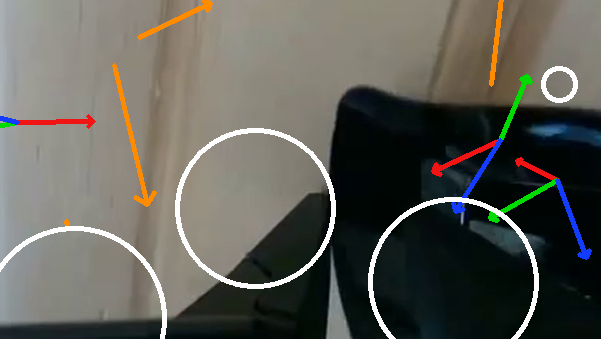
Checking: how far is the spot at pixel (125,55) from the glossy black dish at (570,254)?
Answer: 4.0 inches
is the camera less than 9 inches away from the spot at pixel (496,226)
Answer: Yes
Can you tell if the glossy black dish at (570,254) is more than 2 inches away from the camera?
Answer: Yes
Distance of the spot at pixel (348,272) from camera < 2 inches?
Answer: No
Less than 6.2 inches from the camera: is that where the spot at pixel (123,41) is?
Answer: Yes
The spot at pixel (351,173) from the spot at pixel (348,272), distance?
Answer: 0.9 inches
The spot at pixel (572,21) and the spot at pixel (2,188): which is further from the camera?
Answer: The spot at pixel (2,188)
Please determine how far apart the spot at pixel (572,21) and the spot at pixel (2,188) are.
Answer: 4.9 inches
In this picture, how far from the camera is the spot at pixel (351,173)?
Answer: 4.2 inches
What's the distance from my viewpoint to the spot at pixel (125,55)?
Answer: 4.0 inches
